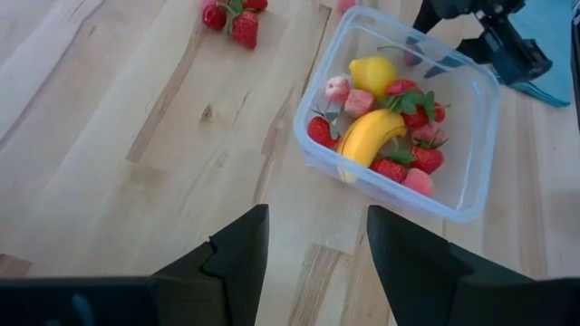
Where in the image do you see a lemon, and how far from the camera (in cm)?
(375, 70), 29.6 cm

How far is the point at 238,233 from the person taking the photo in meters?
0.080

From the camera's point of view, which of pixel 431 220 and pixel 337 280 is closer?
pixel 337 280

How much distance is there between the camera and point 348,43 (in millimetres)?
353

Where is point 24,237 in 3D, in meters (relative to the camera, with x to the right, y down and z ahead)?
(-0.202, 0.054, 0.219)

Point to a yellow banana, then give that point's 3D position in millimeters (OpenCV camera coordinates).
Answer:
(368, 136), at (71, -28, 273)

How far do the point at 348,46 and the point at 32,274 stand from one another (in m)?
0.368

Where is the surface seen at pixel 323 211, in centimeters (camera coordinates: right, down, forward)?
(2.9, 4.3, 27.6)

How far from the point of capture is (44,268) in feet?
0.706

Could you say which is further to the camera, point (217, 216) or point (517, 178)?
point (517, 178)

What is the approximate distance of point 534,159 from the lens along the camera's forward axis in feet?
1.167

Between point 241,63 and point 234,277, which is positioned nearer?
point 234,277

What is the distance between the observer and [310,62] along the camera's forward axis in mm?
331

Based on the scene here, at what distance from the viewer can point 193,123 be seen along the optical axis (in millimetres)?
277

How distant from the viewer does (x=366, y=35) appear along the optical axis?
1.187 feet

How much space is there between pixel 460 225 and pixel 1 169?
16.39 inches

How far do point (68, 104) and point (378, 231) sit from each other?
29.0cm

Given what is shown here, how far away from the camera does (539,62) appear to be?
25.7cm

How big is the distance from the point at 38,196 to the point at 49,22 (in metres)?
0.173
